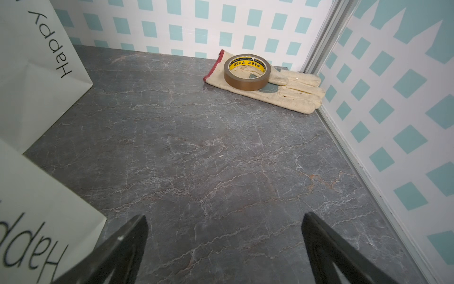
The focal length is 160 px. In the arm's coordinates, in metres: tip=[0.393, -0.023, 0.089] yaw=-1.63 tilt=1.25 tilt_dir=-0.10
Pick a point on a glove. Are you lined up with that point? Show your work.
Glove: pixel (299, 92)
Going straight down, the gripper lands at: (214, 256)
Error right in the image: about 0.169 m
Error up in the image: about 0.274 m
Image right, in the arm's axes = (cos(yaw), sin(yaw)) = (cos(-1.63), sin(-1.63)) = (-0.059, -0.998)
Image up, in the arm's axes = (-sin(yaw), cos(yaw)) = (0.998, -0.059)
Move = error right * image right + error up * image up = 0.169 * (-0.059, -0.998) + 0.274 * (0.998, -0.059) = (0.263, -0.185) m
Target = tip + move = (0.393, -0.023) + (0.263, -0.185) = (0.656, -0.208) m
Length of the move = sqrt(0.263^2 + (-0.185)^2) = 0.322 m
Lined up (within 0.02 m)? 0.322 >= 0.02, so no
